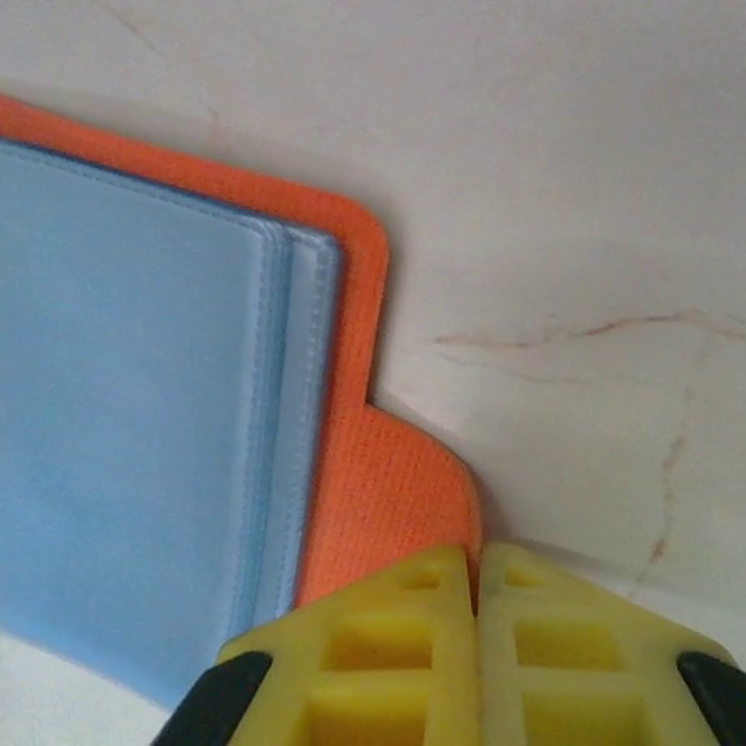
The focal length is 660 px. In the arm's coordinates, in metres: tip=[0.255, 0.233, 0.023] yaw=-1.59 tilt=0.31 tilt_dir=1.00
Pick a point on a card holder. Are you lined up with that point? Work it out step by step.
Card holder: pixel (134, 326)
Spot straight below the gripper: (489, 542)
Error right in the picture ≈ -0.053 m
Error up in the picture ≈ 0.033 m
Picture right, in the arm's axes = (cos(yaw), sin(yaw)) = (cos(-1.59), sin(-1.59)) = (-0.019, -1.000)
Picture up, in the arm's axes = (-sin(yaw), cos(yaw)) = (1.000, -0.019)
Move = error right * picture right + error up * picture up = -0.053 * (-0.019, -1.000) + 0.033 * (1.000, -0.019) = (0.034, 0.052) m
Target = tip + move = (0.255, 0.233) + (0.034, 0.052) = (0.289, 0.285) m
Distance to move = sqrt(0.034^2 + 0.052^2) = 0.062 m
Lined up (within 0.02 m)? 0.062 >= 0.02, so no
